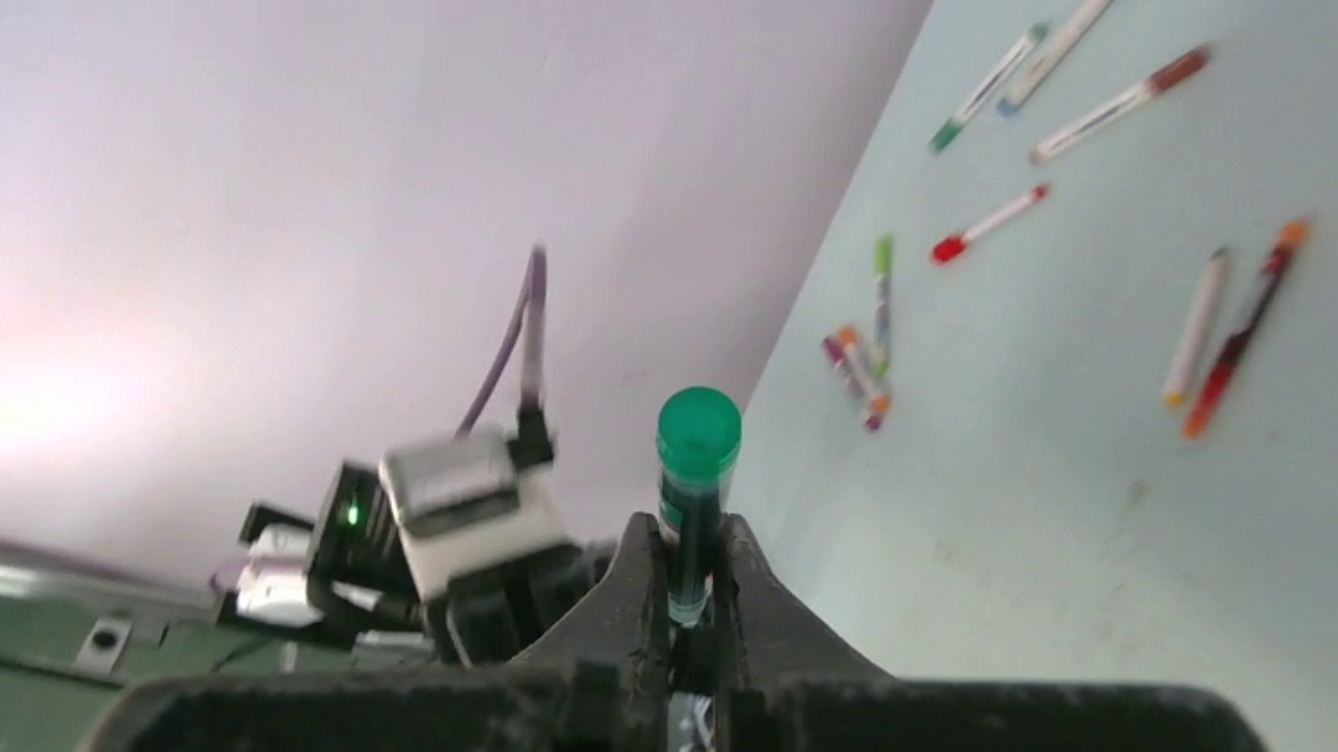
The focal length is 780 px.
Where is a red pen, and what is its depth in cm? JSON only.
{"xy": [1297, 228], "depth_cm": 37.6}
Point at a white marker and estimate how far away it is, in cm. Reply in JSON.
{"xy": [1207, 297], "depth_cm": 40.9}
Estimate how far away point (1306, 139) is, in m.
0.389
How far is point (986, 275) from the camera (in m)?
0.584
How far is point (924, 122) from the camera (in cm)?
73.1
